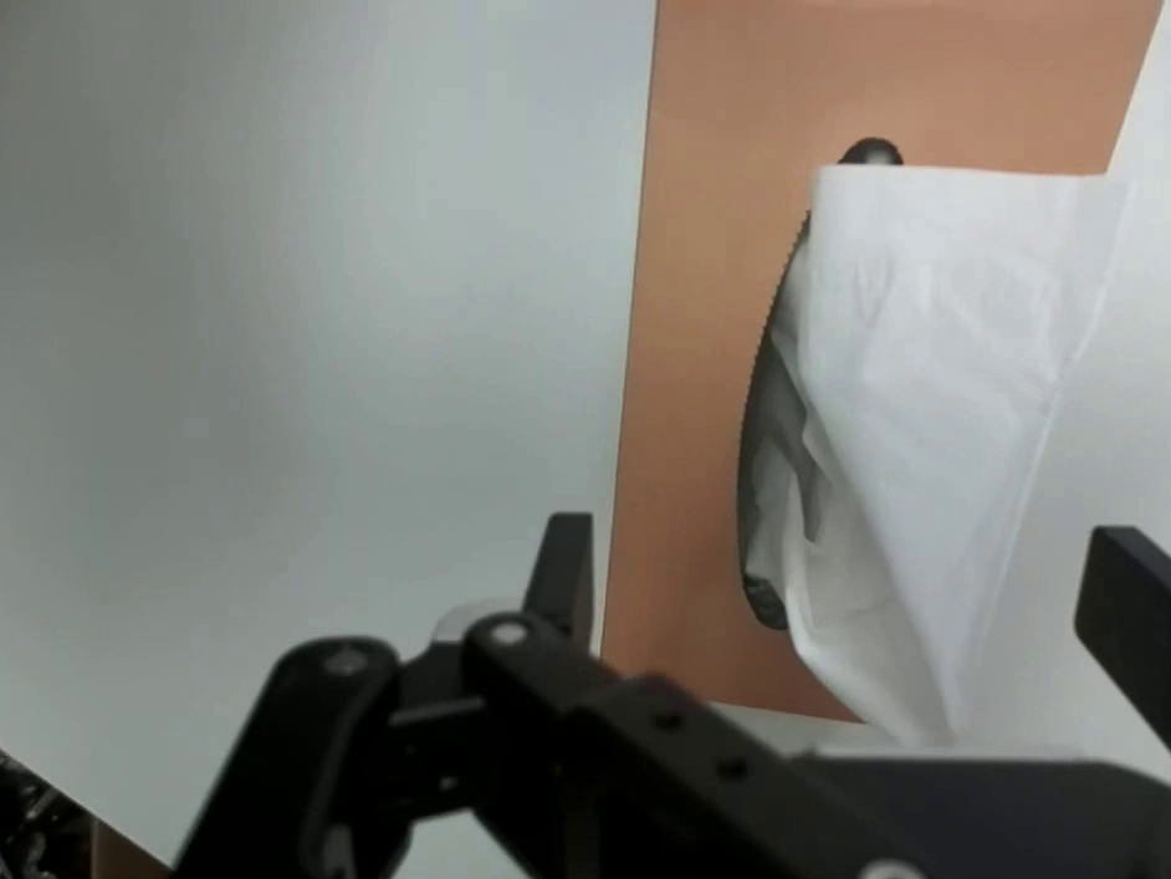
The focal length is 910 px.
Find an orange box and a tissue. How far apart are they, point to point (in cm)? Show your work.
Orange box: pixel (709, 285), depth ≈ 25.0 cm
Tissue: pixel (947, 384), depth ≈ 16.6 cm
Difference in the image plane ≈ 5.2 cm
Depth difference = 25.0 − 16.6 = 8.4 cm
Total distance = √(difference in the image plane² + depth difference²) = √(5.2² + 8.4²) = 9.9 cm
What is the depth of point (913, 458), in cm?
16.7
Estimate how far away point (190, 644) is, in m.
0.520
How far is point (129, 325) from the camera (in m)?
0.423
